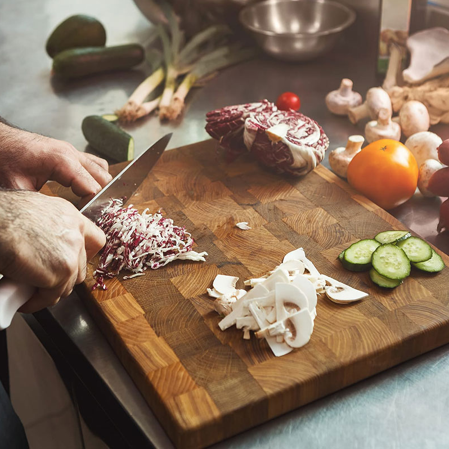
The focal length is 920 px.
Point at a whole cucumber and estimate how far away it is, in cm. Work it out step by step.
Position in the image: (96, 59)
Endpoints: (52, 66), (143, 53)
Size in the image = √((143 − 52)² + (66 − 53)²) = 92 px
Physical size ≈ 15.4 cm
Distance = focal length × physical size / size in the image = 920 × 15.4 / 92 = 154.0 cm
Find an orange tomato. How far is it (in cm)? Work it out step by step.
Position in the image: (384, 173)
Endpoints: (351, 160), (416, 187)
Size in the image = √((416 − 351)² + (187 − 160)²) = 70 px
Physical size ≈ 8.6 cm
Distance = focal length × physical size / size in the image = 920 × 8.6 / 70 = 113.0 cm
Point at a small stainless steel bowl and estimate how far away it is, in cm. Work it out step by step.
Position in the image: (296, 26)
Endpoints: (243, 26), (351, 23)
Size in the image = √((351 − 243)² + (26 − 23)²) = 108 px
Physical size ≈ 18.1 cm
Distance = focal length × physical size / size in the image = 920 × 18.1 / 108 = 154.2 cm
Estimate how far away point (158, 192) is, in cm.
116.1
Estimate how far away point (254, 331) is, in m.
0.951
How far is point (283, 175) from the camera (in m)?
1.181
